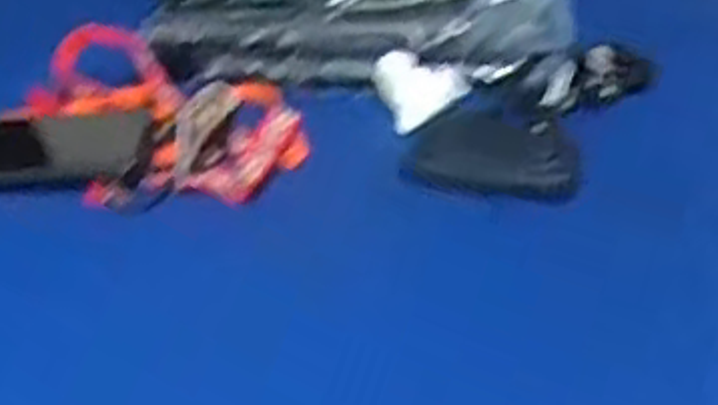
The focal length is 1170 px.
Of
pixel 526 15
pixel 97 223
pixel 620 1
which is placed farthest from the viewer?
pixel 620 1

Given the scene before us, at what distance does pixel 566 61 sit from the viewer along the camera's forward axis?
2.835 ft

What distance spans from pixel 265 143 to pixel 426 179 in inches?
4.39

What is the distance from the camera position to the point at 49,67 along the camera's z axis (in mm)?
881

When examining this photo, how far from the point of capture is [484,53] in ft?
2.90

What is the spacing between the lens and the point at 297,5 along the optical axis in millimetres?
893

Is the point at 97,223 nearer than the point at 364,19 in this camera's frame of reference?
Yes

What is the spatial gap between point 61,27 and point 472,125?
33.1 centimetres

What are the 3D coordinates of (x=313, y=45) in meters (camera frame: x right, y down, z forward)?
(-0.034, -0.120, 0.890)

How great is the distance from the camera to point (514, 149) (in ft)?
2.58

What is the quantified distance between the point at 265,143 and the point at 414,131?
0.364 ft

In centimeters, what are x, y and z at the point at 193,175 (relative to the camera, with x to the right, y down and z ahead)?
(-10.9, -1.8, 76.8)

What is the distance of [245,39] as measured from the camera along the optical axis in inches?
35.48

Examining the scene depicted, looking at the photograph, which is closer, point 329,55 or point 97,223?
point 97,223

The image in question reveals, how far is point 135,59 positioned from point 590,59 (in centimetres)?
33.5

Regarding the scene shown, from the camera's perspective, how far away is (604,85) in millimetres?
871

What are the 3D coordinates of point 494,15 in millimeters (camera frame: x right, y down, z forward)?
(98, -136, 859)

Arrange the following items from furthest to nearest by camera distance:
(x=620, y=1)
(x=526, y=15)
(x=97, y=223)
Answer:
(x=620, y=1), (x=526, y=15), (x=97, y=223)

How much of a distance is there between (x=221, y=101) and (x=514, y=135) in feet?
0.65

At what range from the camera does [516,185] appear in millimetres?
773

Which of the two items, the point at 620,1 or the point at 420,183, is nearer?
the point at 420,183

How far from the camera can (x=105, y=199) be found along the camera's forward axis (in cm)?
76.7

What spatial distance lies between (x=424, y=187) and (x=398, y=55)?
116mm
